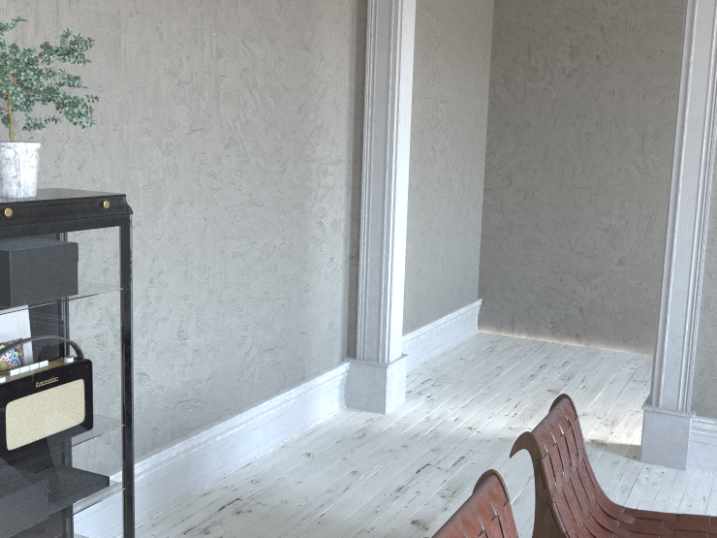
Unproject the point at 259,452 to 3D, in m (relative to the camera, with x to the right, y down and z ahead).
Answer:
(-0.51, 0.94, 4.46)

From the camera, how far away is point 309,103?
459cm

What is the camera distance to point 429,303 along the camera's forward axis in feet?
21.0

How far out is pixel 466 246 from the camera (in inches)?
275

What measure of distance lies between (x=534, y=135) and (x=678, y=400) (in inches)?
123

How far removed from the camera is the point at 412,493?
4032mm

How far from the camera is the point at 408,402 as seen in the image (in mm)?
5379

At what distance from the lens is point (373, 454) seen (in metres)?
4.52

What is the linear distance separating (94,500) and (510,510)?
3.98 feet

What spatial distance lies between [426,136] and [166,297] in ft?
9.33

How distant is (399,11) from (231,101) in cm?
135

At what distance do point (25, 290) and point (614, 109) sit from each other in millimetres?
5359

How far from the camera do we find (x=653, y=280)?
21.8 ft

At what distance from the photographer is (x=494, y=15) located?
274 inches

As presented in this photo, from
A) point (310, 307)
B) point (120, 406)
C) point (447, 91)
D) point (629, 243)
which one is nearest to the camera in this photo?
point (120, 406)

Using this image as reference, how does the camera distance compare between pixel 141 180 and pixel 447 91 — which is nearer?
pixel 141 180

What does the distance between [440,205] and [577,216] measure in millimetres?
1255

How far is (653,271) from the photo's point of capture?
6621 millimetres

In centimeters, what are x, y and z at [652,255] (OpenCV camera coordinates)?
(231, -11, 661)

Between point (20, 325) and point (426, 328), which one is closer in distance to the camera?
point (20, 325)

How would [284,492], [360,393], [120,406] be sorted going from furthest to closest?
[360,393] > [284,492] > [120,406]

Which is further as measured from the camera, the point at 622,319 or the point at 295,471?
the point at 622,319

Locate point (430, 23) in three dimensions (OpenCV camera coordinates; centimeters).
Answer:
(50, -169, 588)
